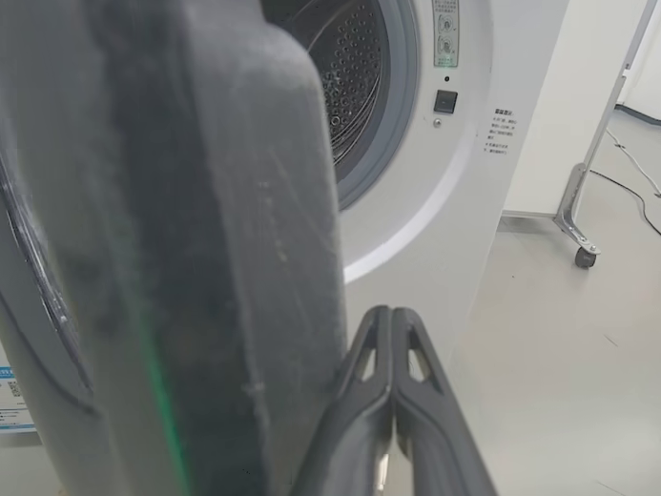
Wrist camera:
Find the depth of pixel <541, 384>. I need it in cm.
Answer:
85.1
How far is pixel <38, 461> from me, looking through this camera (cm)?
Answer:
53.3
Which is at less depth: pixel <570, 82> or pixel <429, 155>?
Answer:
pixel <429, 155>
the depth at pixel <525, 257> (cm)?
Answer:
126.2
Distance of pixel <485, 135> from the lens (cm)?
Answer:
45.0
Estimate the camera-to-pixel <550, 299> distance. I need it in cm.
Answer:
111.0
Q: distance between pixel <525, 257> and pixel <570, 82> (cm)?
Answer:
47.0
